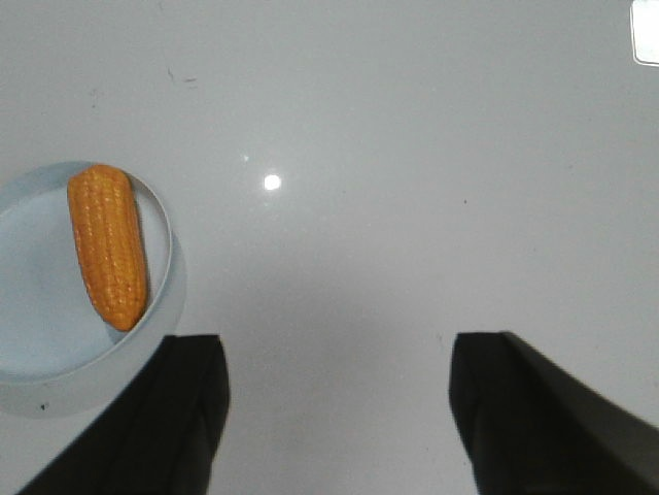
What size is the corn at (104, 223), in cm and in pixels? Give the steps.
True size ≈ 12.9 cm
Edges: (94, 165), (124, 330)
Apparent size = sqrt((124 - 94)^2 + (330 - 165)^2) = 168 px
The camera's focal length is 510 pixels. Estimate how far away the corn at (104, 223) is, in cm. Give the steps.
Depth = focal length * true size / apparent size = 510 * 12.9 / 168 = 39.2 cm
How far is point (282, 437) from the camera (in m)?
0.35
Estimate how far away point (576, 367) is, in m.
0.36
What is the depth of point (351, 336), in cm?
37.5
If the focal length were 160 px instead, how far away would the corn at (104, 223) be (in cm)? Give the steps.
Depth = focal length * true size / apparent size = 160 * 12.9 / 168 = 12.3 cm
